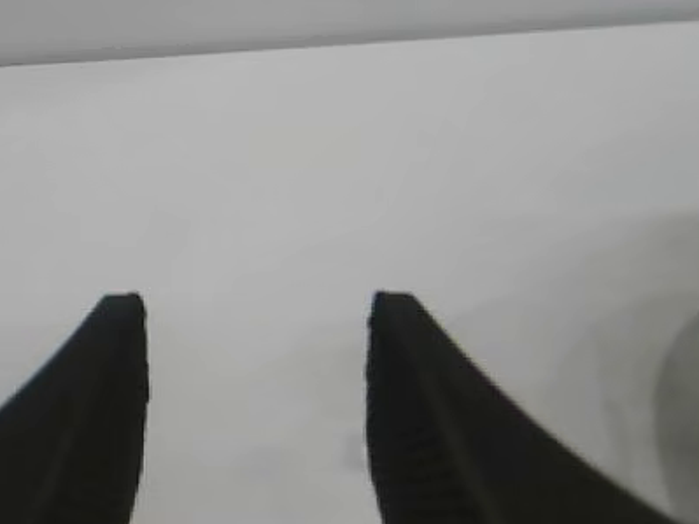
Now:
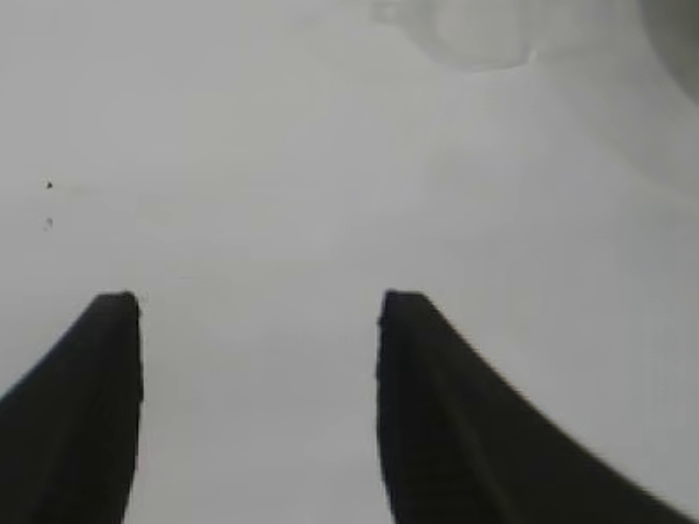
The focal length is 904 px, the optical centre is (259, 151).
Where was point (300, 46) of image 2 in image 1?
[248, 518]
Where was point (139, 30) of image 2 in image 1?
hidden
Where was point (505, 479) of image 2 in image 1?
on the gripper
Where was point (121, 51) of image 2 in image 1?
hidden
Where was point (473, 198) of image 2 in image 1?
out of view
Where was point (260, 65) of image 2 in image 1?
out of view
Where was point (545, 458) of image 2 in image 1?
on the gripper
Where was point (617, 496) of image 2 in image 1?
on the gripper
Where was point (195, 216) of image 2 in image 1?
out of view
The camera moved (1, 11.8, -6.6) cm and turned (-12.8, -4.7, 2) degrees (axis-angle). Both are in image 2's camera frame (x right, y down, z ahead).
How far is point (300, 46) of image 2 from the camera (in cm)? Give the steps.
In image 1: (248, 518)
Lens distortion: small
With the camera's turn undone = (248, 518) rotated by (12.8, 4.7, -2) degrees = (330, 298)
Shift in y = 298 − 46 = 252 px
Pixels from centre = 298 − 151 = 147 px
Depth = (focal length × move down − pixels from centre × move ahead) / shift = (904 × 11.8 − 147 × (-6.6)) / 252 = (10667.2 − (-970.2)) / 252 = 11637.4 / 252 = 46.2 cm
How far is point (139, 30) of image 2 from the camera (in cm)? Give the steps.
In image 1: hidden, so can't triangulate
Depth ≈ 47.7 cm
